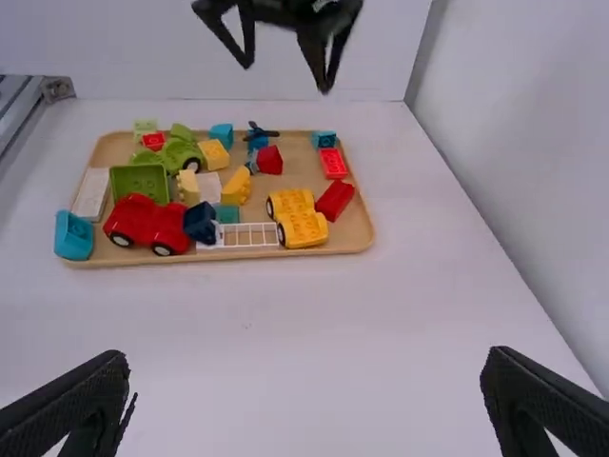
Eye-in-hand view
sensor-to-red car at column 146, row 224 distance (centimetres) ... 42
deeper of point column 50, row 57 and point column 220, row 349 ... point column 50, row 57
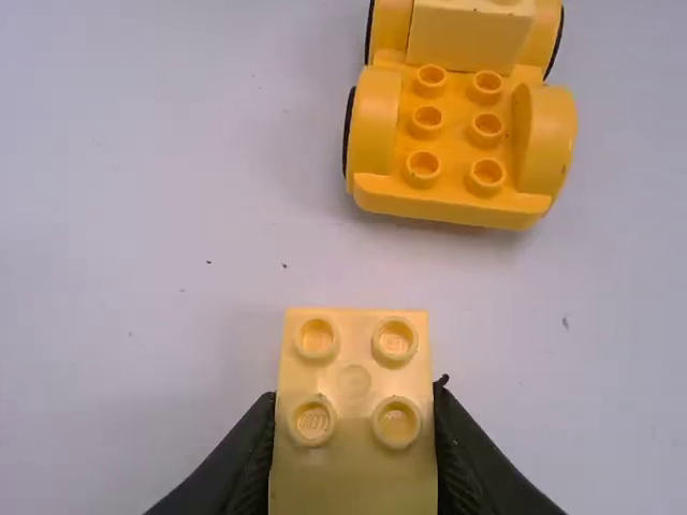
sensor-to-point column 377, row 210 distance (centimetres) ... 12
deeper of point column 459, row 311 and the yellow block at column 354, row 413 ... point column 459, row 311
